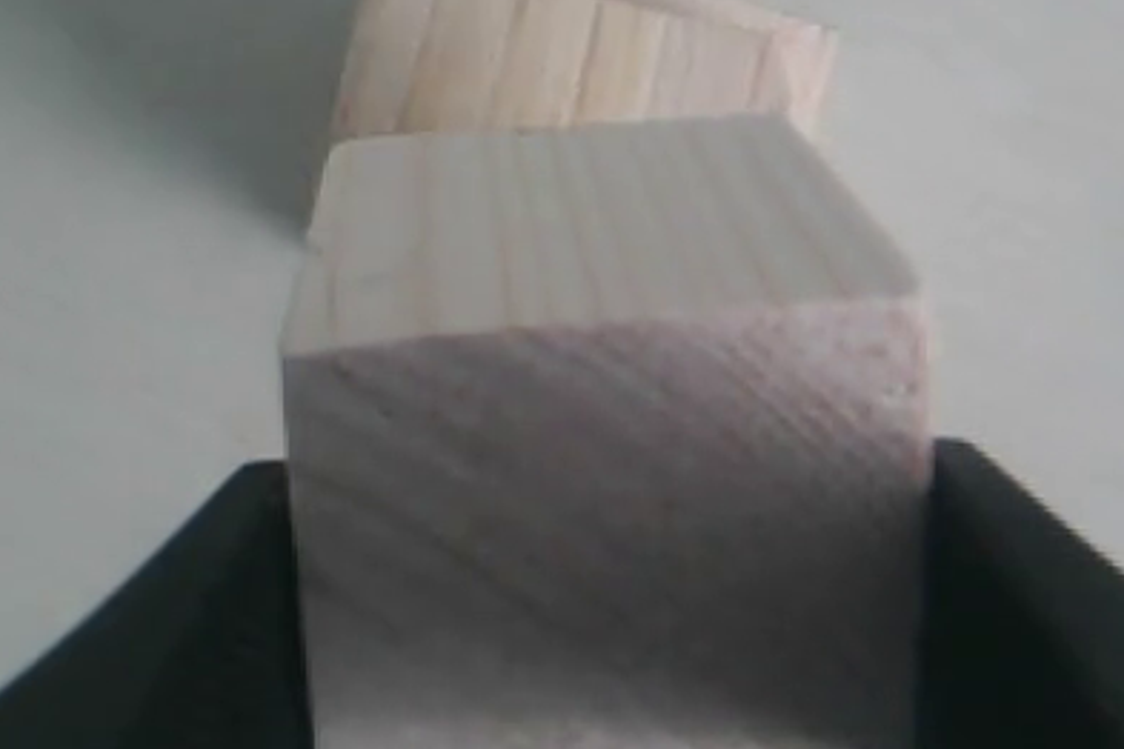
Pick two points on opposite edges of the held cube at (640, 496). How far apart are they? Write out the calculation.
Actual size ≈ 4.7 cm
Endpoints: (297, 519), (927, 477)
Apparent size = √((927 - 297)² + (519 - 477)²) = 631 px
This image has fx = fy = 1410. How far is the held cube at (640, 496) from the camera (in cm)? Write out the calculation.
Distance = focal length · actual size / apparent size = 1410 · 4.7 / 631 = 10.5 cm
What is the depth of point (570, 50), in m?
0.187
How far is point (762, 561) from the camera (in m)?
0.108
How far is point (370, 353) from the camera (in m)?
0.101
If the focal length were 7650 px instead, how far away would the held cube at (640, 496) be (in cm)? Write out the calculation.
Distance = focal length · actual size / apparent size = 7650 · 4.7 / 631 = 57.0 cm
